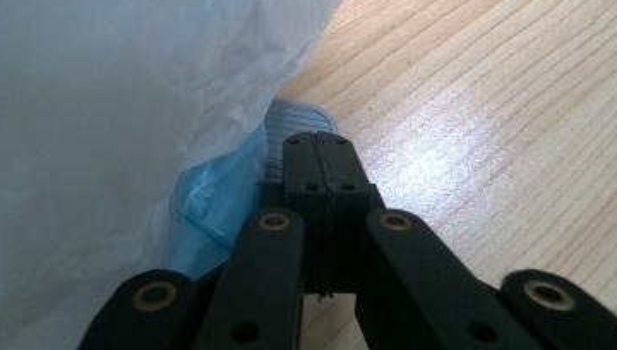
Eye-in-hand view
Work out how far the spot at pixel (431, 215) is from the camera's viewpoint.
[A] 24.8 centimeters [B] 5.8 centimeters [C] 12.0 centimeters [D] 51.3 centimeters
C
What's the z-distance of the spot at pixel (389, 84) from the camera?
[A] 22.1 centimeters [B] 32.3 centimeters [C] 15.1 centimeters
C
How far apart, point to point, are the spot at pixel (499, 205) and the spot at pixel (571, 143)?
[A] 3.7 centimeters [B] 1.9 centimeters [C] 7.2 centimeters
A
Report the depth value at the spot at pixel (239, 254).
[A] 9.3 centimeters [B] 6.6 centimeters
B
